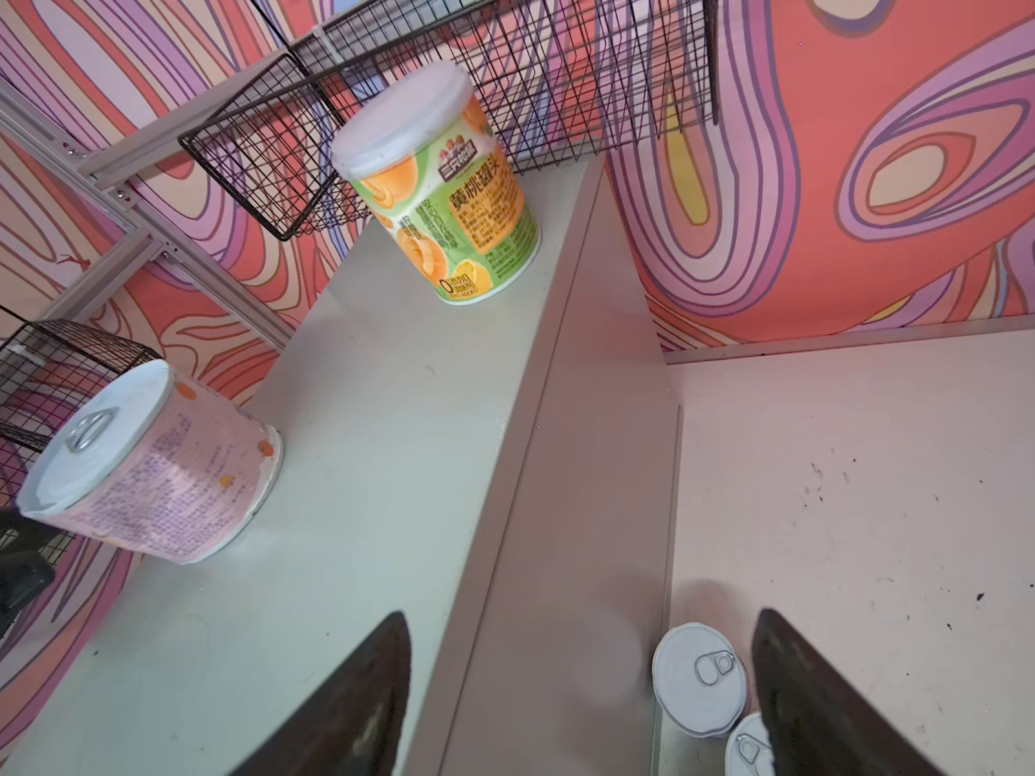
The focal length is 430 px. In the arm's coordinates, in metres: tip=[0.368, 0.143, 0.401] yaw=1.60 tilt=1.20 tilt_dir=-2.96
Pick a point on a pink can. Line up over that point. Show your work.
Pink can: at (152, 475)
Where the gripper would land: (727, 737)
Error right in the image ~ -0.188 m
Error up in the image ~ 0.072 m
Image right, in the arm's axes = (cos(yaw), sin(yaw)) = (cos(1.60), sin(1.60)) = (-0.029, 1.000)
Image up, in the arm's axes = (-sin(yaw), cos(yaw)) = (-1.000, -0.029)
Move = error right * image right + error up * image up = -0.188 * (-0.029, 1.000) + 0.072 * (-1.000, -0.029) = (-0.067, -0.190) m
Target = tip + move = (0.368, 0.143) + (-0.067, -0.190) = (0.301, -0.047) m
Length of the move = sqrt((-0.067)**2 + (-0.190)**2) = 0.201 m
Lined up before moving (within 0.02 m)? 0.201 >= 0.02, so no
